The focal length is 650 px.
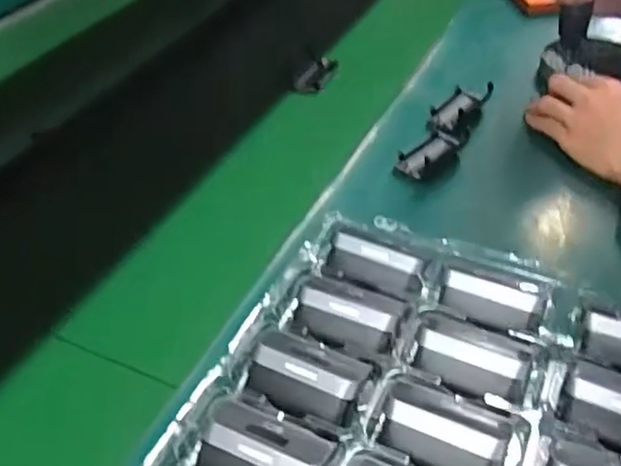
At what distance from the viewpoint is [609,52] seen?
781 millimetres

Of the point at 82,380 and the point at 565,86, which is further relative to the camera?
the point at 565,86

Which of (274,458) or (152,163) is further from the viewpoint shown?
(152,163)

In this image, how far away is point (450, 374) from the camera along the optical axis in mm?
413

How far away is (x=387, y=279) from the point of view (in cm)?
47.4

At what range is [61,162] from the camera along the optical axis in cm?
86.5

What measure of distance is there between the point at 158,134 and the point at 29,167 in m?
0.22

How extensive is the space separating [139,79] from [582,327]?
2.393ft

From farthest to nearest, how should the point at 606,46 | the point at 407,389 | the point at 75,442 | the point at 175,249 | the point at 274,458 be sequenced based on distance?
the point at 606,46, the point at 175,249, the point at 75,442, the point at 407,389, the point at 274,458

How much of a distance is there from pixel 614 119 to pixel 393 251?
0.28 meters

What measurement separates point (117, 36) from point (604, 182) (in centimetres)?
69.8

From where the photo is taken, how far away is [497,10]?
91.4cm

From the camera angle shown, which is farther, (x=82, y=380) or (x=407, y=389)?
(x=82, y=380)

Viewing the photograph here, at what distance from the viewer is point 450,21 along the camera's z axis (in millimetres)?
892

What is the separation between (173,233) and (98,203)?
0.36 m

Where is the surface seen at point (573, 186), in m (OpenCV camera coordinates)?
(0.255, -0.045, 0.628)

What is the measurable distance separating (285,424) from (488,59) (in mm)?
574

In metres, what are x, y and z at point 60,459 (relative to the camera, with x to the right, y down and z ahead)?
(-0.201, 0.182, 0.519)

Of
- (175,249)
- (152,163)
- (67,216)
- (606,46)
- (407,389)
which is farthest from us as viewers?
(152,163)

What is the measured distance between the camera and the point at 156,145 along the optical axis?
0.99 m

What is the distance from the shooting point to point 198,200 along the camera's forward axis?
636 mm

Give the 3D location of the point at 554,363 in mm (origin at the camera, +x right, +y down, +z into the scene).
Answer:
(154, 82, 409)

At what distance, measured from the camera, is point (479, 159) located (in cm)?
65.7
